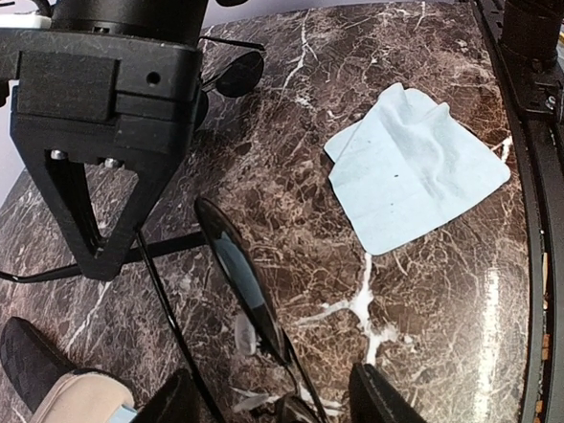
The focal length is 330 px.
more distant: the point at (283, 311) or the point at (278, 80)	The point at (278, 80).
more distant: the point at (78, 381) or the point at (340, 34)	The point at (340, 34).
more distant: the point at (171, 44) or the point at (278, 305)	The point at (278, 305).
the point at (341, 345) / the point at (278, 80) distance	28 cm.
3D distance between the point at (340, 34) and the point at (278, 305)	33 cm.
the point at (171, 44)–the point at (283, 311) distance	18 cm.
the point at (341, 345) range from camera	19 cm.
